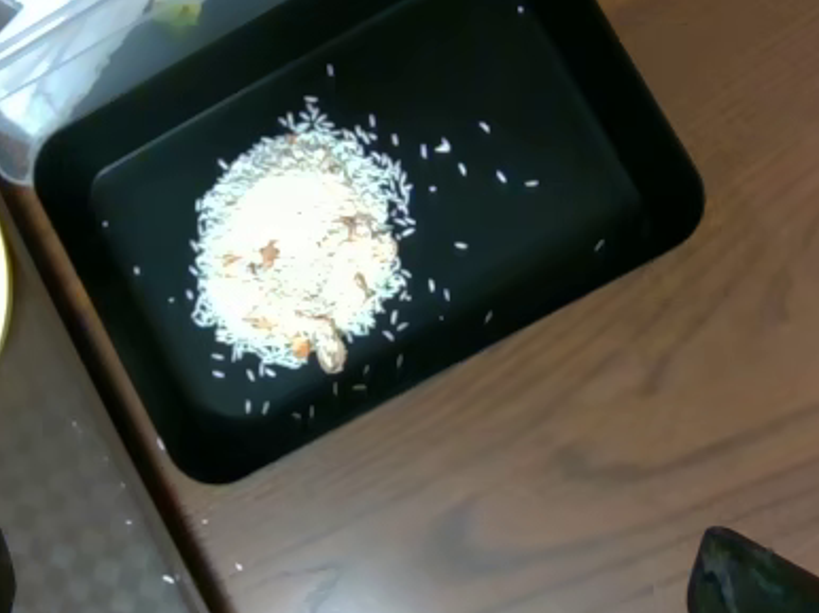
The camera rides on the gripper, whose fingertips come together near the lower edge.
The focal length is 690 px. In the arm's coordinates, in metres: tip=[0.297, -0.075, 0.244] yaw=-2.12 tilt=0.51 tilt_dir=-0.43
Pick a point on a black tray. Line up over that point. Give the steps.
Black tray: pixel (463, 41)
Where the gripper would land: (377, 444)
Error right in the image ≈ 0.044 m
Error up in the image ≈ 0.205 m
Image right, in the arm's axes = (cos(yaw), sin(yaw)) = (cos(-2.12), sin(-2.12)) = (-0.522, -0.853)
Image up, in the arm's axes = (-sin(yaw), cos(yaw)) = (0.853, -0.522)
Move = error right × image right + error up × image up = 0.044 × (-0.522, -0.853) + 0.205 × (0.853, -0.522) = (0.152, -0.145) m
New position = tip + move = (0.297, -0.075) + (0.152, -0.145) = (0.449, -0.220) m
Length of the move = √(0.152² + (-0.145)²) = 0.210 m
Already lined up (within 0.02 m)? 0.210 ≥ 0.02, so no
